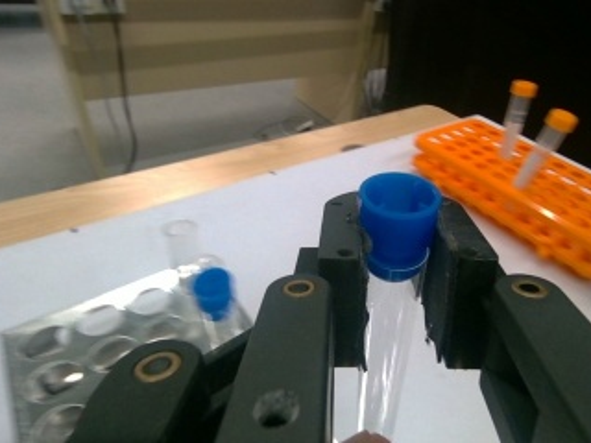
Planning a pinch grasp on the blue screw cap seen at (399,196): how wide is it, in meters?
0.017 meters

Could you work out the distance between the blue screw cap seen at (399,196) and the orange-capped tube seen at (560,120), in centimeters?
29.9 centimeters

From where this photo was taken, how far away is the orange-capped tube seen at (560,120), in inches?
13.4 inches

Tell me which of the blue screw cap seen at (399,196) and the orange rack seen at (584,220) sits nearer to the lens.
The blue screw cap

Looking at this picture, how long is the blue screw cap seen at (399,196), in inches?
1.1 inches

